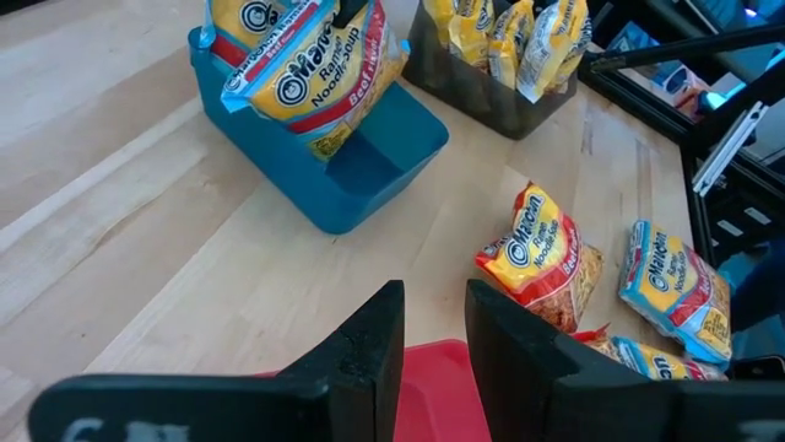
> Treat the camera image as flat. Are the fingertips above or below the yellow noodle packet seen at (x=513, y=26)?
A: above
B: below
B: below
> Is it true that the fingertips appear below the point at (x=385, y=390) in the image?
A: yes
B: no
B: no
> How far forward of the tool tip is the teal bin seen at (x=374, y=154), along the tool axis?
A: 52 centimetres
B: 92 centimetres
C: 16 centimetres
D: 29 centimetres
D: 29 centimetres
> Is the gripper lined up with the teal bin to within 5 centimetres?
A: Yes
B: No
A: Yes
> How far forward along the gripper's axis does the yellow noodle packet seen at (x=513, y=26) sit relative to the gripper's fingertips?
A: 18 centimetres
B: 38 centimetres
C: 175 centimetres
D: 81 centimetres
B: 38 centimetres
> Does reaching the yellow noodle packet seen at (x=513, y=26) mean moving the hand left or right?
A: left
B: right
B: right
